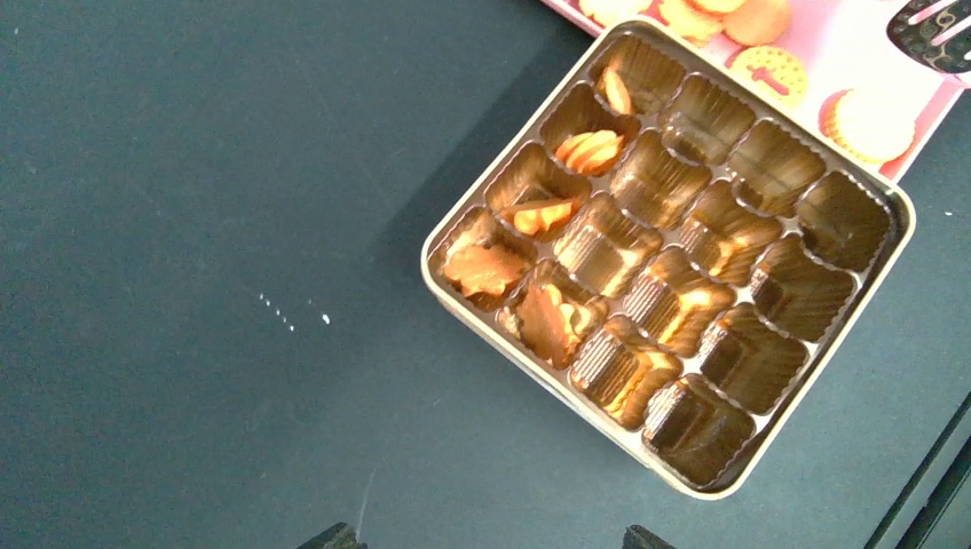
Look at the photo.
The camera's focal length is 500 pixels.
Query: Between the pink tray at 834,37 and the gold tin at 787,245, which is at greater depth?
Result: pink tray
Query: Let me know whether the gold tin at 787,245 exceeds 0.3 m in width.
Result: no
